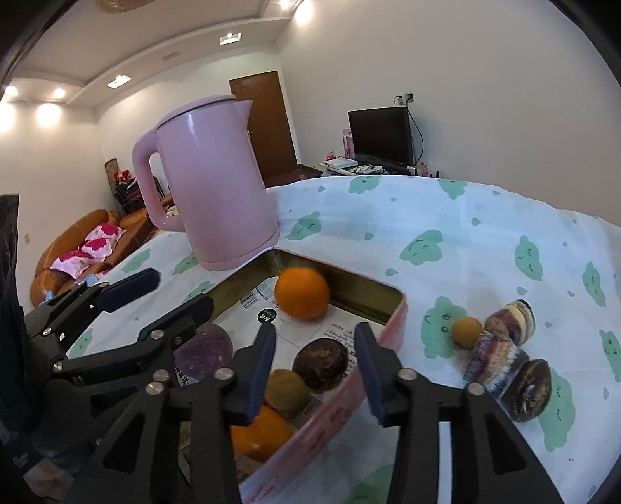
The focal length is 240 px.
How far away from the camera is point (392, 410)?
0.062 metres

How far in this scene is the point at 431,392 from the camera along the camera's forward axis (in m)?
0.063

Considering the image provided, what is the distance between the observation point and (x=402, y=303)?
146 mm

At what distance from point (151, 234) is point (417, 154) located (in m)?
2.274

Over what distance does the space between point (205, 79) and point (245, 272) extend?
4.508 metres

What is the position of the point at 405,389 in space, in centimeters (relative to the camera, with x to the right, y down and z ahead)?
(3.1, 4.0, 6.8)

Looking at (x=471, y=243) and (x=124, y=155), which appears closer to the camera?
(x=471, y=243)

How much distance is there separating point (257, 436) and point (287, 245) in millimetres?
264

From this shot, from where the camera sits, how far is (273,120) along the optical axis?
3.611 metres

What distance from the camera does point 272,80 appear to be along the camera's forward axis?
321.5cm

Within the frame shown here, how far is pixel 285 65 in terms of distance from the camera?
2.879 m

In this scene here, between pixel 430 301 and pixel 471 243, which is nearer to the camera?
pixel 430 301

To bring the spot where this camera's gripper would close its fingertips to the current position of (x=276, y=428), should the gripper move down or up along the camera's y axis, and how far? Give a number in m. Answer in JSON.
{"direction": "down", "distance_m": 0.052}

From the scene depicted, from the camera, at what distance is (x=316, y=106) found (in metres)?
2.618

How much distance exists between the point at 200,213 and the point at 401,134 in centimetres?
161.6

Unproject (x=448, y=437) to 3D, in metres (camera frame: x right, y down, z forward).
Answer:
(0.084, 0.107, 0.103)

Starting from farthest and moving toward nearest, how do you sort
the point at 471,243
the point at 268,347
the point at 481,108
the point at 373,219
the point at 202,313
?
the point at 481,108, the point at 373,219, the point at 471,243, the point at 202,313, the point at 268,347

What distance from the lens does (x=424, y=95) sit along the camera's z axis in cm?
115.8

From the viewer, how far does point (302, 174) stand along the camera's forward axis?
375.6cm

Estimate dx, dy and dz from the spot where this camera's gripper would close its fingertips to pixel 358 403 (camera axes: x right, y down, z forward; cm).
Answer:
(2.8, 5.1, 0.5)

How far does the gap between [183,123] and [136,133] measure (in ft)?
14.591

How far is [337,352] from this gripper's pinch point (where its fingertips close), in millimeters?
31

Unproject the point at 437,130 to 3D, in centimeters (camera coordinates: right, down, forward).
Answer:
(81.4, -90.2, 121.8)

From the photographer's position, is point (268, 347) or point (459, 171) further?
point (459, 171)

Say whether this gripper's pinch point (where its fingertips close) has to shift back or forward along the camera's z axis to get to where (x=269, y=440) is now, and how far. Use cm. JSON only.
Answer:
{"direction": "back", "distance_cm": 2.7}

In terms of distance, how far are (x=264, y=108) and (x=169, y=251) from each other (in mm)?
4176

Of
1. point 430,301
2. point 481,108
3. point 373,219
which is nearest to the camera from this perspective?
point 430,301
